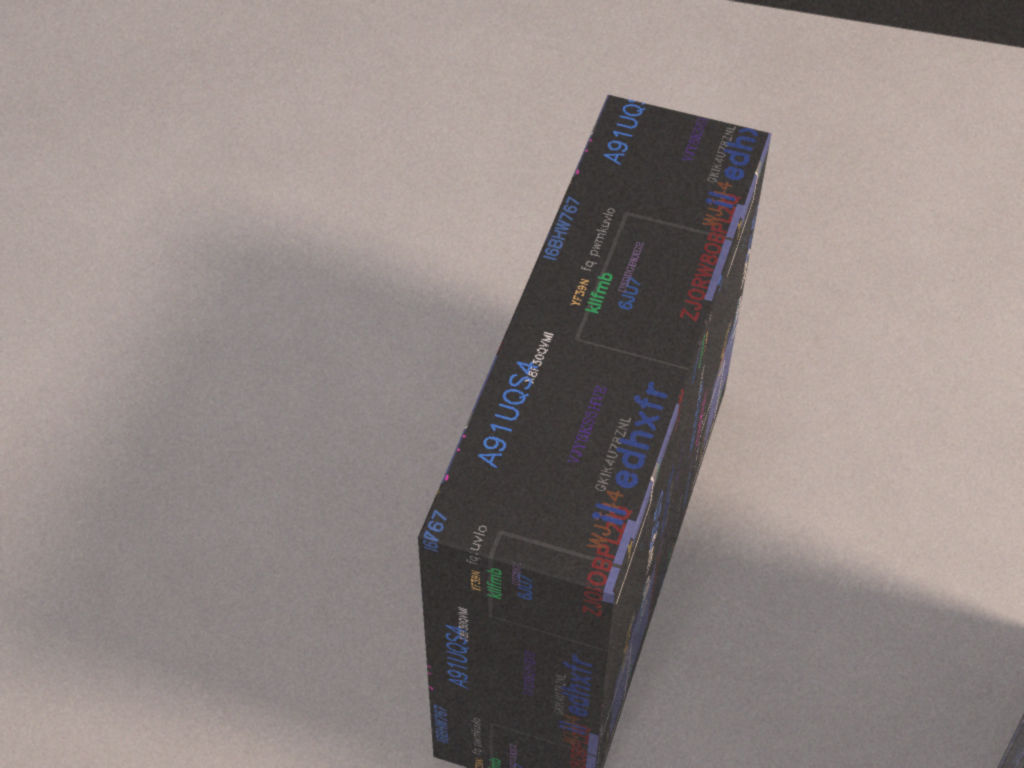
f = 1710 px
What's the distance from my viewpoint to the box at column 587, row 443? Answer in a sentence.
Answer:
The depth of the box at column 587, row 443 is 52.0 cm.
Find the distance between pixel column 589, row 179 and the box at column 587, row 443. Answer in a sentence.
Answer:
The actual distance between pixel column 589, row 179 and the box at column 587, row 443 is close to 11.0 cm.
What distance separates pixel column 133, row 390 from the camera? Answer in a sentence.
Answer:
The camera is separated from pixel column 133, row 390 by 72.3 cm.
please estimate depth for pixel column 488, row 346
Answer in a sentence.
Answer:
The distance between the lens and pixel column 488, row 346 is 73.8 cm.
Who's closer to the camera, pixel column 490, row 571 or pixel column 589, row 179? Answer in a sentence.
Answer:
Depth-wise, of pixel column 490, row 571 and pixel column 589, row 179, the nearer is pixel column 490, row 571.
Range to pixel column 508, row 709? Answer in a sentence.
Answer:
Pixel column 508, row 709 is at a depth of 57.2 cm.
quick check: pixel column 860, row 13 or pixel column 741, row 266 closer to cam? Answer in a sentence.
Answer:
The nearer to the camera, of pixel column 860, row 13 and pixel column 741, row 266, is pixel column 741, row 266.
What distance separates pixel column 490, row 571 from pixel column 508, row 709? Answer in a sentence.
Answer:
The 3D distance between pixel column 490, row 571 and pixel column 508, row 709 comes to 8.8 cm.
